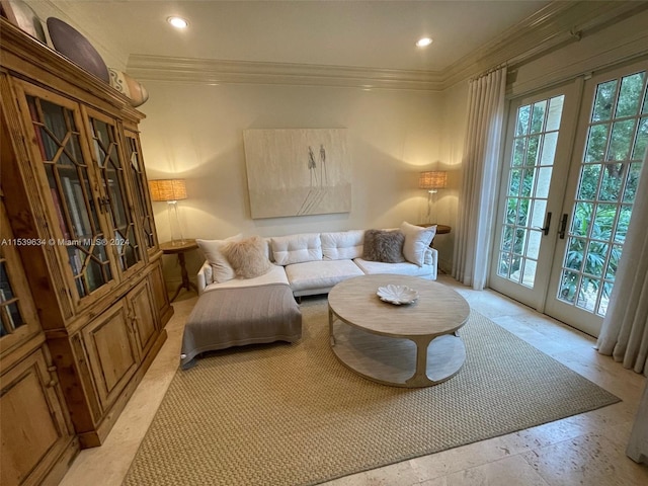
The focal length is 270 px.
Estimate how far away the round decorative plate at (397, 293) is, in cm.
216.6
